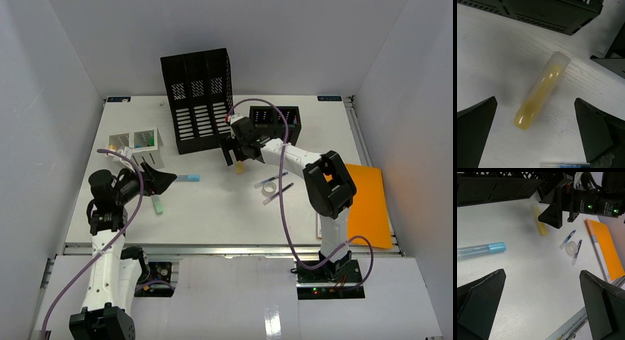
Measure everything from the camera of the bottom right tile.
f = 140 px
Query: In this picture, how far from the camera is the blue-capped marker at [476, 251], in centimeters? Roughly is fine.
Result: 30 centimeters
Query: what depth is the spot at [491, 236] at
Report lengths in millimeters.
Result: 346 millimeters
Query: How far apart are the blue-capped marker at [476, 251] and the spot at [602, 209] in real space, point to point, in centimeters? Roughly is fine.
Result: 29 centimeters
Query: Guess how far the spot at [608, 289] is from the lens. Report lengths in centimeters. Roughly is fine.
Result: 9 centimeters
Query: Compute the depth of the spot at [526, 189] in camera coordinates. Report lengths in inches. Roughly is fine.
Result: 16 inches
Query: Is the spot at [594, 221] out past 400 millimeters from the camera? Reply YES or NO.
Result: YES
